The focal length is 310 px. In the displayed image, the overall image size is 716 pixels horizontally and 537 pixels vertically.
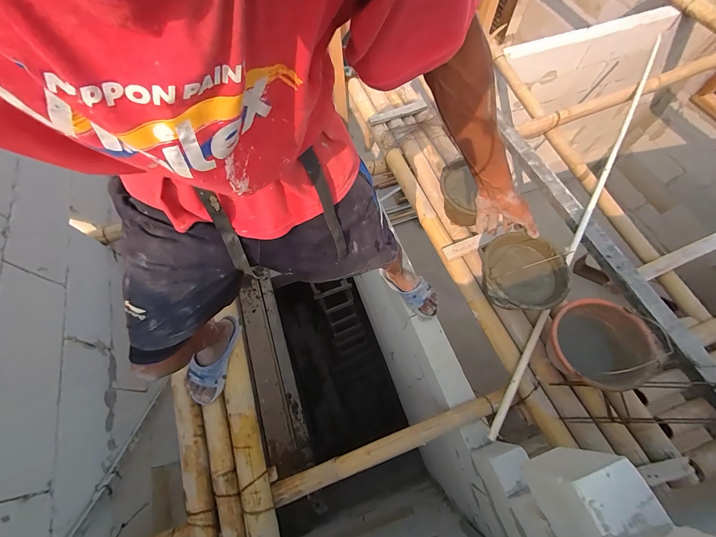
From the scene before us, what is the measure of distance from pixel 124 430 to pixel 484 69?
141.0 cm

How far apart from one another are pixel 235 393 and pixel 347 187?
0.743 m

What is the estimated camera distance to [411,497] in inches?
69.74

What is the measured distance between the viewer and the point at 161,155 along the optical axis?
0.735 ft

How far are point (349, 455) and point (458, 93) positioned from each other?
0.961 meters

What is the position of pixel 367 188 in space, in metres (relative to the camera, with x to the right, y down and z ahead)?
(0.018, -0.149, 0.575)

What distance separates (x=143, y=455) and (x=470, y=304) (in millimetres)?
1274

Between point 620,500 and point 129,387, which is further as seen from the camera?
point 129,387

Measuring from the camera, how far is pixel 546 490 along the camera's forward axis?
20.99 inches

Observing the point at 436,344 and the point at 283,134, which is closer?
the point at 283,134

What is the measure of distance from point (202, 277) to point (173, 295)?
0.053 meters

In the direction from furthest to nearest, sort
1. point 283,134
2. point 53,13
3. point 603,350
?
point 603,350 > point 283,134 > point 53,13

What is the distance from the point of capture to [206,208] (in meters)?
0.435

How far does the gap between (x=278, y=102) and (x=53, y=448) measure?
1.100 meters

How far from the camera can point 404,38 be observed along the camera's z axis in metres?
0.284

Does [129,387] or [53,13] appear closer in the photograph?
[53,13]

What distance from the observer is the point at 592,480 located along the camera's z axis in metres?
0.447

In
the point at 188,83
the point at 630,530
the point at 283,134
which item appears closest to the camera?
the point at 188,83

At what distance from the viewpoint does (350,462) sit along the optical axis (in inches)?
36.35

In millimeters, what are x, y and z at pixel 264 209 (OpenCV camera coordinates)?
(-142, -90, 470)

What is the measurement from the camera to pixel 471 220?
1100 mm

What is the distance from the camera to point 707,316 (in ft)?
3.336

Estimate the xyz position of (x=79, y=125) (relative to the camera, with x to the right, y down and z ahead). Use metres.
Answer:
(-0.196, -0.101, 0.218)
